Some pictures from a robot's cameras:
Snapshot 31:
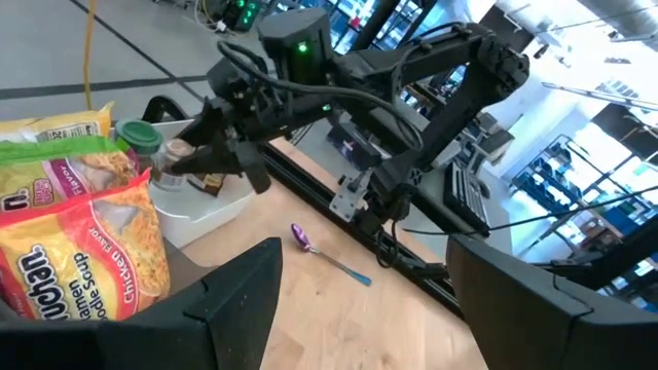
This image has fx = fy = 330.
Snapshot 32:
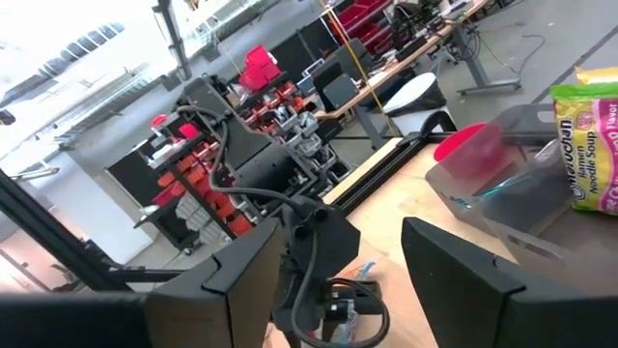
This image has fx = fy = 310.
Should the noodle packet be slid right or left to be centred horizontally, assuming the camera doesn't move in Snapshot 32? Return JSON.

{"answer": "left"}

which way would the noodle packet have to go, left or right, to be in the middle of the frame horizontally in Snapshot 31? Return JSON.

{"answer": "right"}

